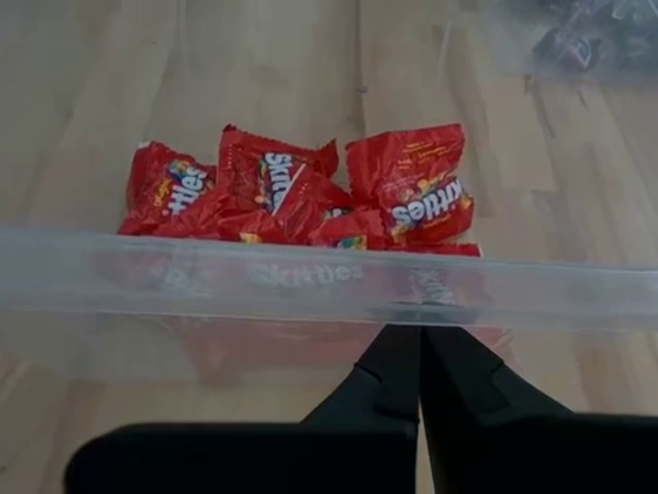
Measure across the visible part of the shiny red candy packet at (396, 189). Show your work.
Actual span ~ 5.9 cm
Opposite edges: (354, 196), (459, 181)
Apparent span = sqrt((459 - 354)**2 + (196 - 181)**2) = 106 px
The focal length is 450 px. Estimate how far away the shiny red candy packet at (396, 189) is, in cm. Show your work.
Depth = focal length * actual span / apparent span = 450 * 5.9 / 106 = 25.0 cm
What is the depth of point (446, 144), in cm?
24.6
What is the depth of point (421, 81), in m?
0.341
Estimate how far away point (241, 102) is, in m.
0.301
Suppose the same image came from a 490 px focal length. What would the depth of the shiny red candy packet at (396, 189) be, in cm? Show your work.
Depth = focal length * actual span / apparent span = 490 * 5.9 / 106 = 27.3 cm
